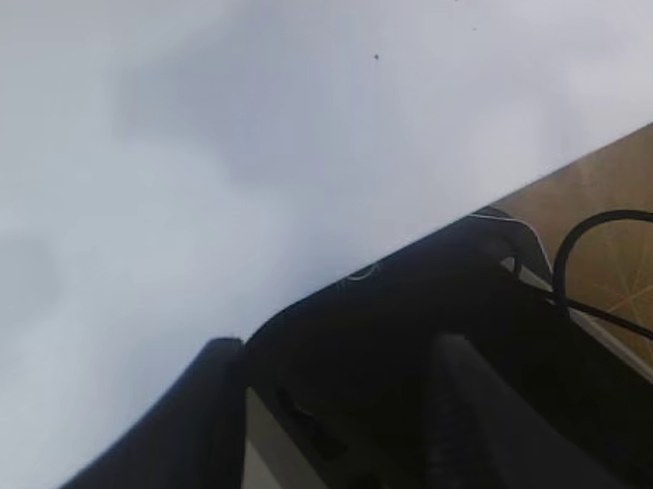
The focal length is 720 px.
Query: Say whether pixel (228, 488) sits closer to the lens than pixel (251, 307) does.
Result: yes
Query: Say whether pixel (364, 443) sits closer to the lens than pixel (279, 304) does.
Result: no
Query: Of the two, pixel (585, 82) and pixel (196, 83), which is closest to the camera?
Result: pixel (196, 83)
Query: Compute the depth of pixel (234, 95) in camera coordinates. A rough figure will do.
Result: approx. 254 millimeters
